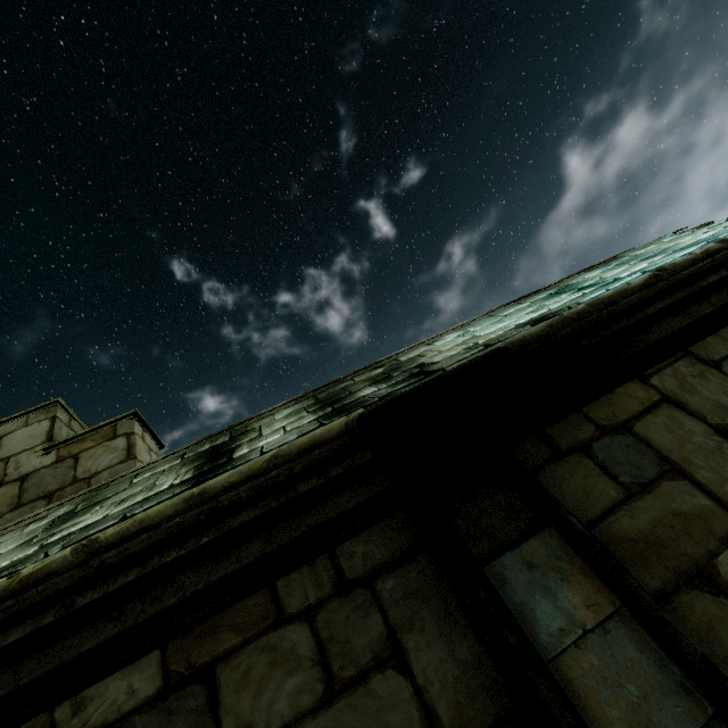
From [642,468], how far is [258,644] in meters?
1.77

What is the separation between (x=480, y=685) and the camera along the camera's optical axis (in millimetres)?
1201

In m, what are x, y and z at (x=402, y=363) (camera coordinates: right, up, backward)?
(0.39, 0.01, -3.70)

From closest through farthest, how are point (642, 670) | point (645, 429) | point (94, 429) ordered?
point (642, 670) < point (645, 429) < point (94, 429)

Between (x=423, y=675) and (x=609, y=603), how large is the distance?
26.1 inches

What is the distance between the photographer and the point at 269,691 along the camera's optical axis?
1259mm

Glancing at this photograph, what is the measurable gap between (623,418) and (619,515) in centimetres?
53

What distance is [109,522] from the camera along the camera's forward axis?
2.18m

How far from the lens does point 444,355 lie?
330 centimetres

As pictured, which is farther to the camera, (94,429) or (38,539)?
(94,429)

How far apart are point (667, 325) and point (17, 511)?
18.7ft

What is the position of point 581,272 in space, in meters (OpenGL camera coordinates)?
(2.82, 1.19, -4.71)

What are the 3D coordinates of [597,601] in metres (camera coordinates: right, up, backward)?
(0.78, -0.79, -1.21)

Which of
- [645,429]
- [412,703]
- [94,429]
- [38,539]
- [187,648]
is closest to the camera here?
[412,703]

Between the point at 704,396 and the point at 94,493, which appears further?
the point at 94,493

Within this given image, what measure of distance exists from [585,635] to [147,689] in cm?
151

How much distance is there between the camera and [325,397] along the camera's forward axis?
3.51 m

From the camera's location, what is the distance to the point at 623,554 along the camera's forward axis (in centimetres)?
142

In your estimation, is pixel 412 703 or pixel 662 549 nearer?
pixel 412 703

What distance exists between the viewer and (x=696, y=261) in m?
2.24

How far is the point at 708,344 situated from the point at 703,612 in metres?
1.52

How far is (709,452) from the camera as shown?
1659 mm

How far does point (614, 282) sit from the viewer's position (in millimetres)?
3365
